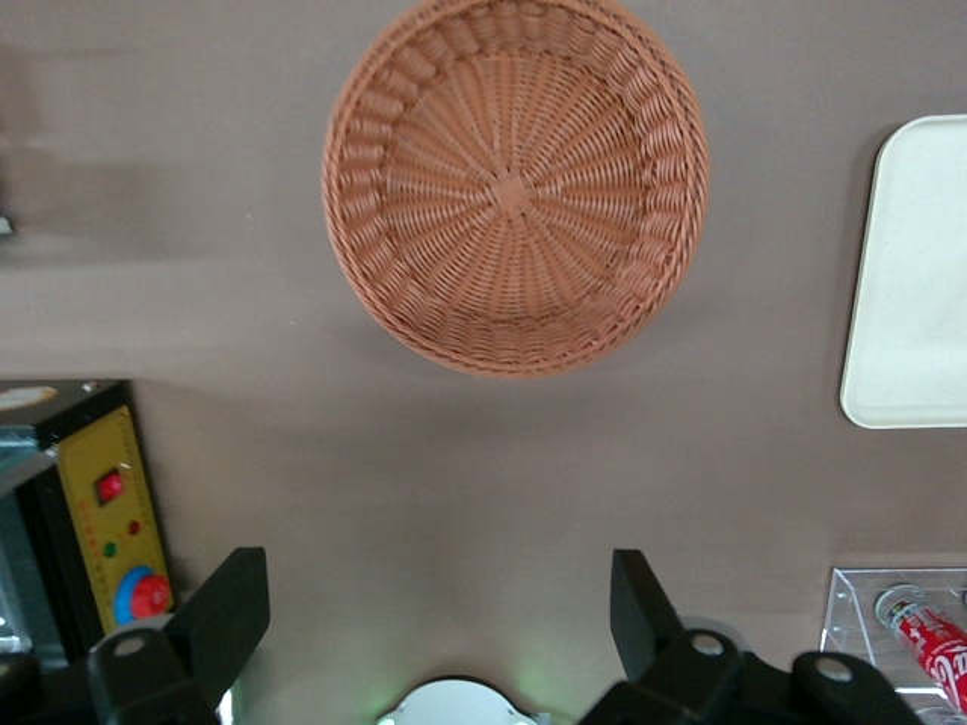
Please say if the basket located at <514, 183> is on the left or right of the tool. right
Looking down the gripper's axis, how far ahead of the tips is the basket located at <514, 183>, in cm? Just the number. 34.5
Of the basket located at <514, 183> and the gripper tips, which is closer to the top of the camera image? the basket located at <514, 183>
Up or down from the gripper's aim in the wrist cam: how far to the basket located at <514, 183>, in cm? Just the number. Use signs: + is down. -15.0
